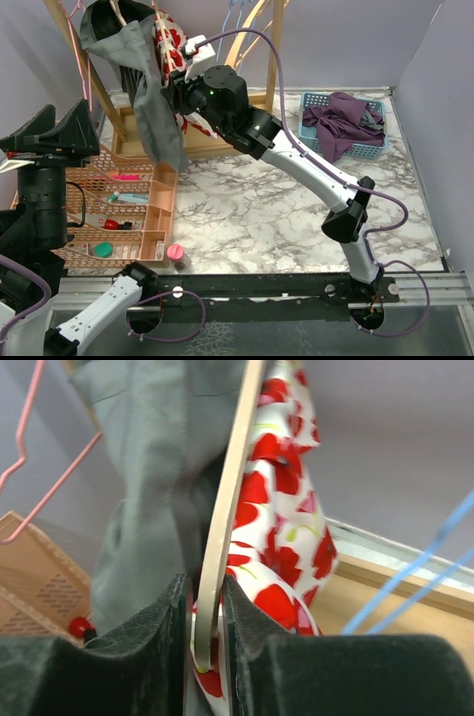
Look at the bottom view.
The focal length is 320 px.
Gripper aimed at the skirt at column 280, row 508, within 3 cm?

nope

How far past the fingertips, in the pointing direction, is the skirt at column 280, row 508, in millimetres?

about 79 mm

